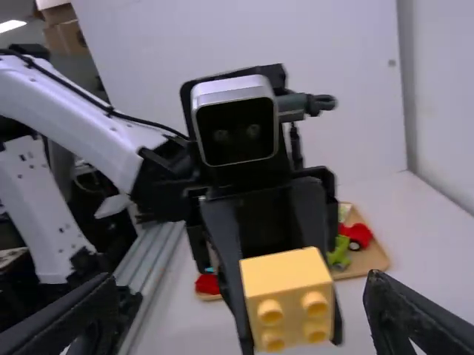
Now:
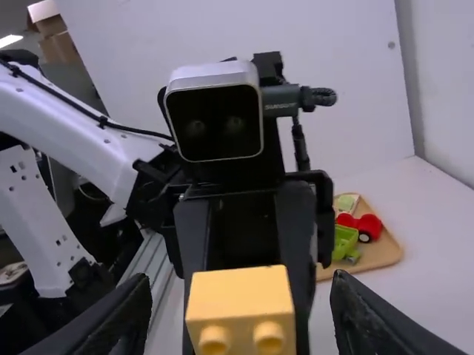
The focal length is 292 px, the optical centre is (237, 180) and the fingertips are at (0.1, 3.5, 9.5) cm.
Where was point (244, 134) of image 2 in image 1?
[259, 139]
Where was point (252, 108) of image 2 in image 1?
[268, 116]
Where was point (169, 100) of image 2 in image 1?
[199, 114]
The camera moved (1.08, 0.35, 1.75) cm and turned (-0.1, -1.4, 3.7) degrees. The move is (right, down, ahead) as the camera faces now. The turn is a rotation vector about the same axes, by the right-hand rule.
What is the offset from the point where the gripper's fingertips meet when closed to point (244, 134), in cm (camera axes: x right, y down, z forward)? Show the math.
In image 1: (259, 139)
Lens distortion: small
Without the rotation = (259, 139) rotated by (0.1, 1.4, -3.7) degrees = (263, 137)
Disparity in x = 263 − 244 = 19 px
Pixels from centre = 263 − 237 = 26 px
Depth = (focal length × move right − pixels from centre × move ahead) ÷ disparity = (292 × 1.08 − 26 × 1.75) ÷ 19 = (315.36 − 45.5) ÷ 19 = 269.86 ÷ 19 = 14.2 cm
Right of the camera = (x − centre x) × depth ÷ focal length = (244 − 237) × 14.2 ÷ 292 = 0.3 cm
Down from the camera = (y − centre y) × depth ÷ focal length = (134 − 180) × 14.2 ÷ 292 = -2.2 cm
Offset = (right, down, depth) − fingertips = (0.3, -2.2, 14.2) − (0.1, 3.5, 9.5) = (0.2, -5.7, 4.7) cm
Between the fingers? no
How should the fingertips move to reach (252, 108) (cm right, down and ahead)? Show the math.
In image 1: (268, 116)
Lens distortion: small
Without the rotation = (268, 116) rotated by (0.1, 1.4, -3.7) degrees = (271, 113)
Disparity in x = 271 − 252 = 19 px
Pixels from centre = 271 − 237 = 34 px
Depth = (focal length × move right − pixels from centre × move ahead) ÷ disparity = (292 × 1.08 − 34 × 1.75) ÷ 19 = (315.36 − 59.5) ÷ 19 = 255.86 ÷ 19 = 13.5 cm
Right of the camera = (x − centre x) × depth ÷ focal length = (252 − 237) × 13.5 ÷ 292 = 0.7 cm
Down from the camera = (y − centre y) × depth ÷ focal length = (108 − 180) × 13.5 ÷ 292 = -3.3 cm
Offset = (right, down, depth) − fingertips = (0.7, -3.3, 13.5) − (0.1, 3.5, 9.5) = (0.6, -6.8, 4.0) cm
Between the fingers? no
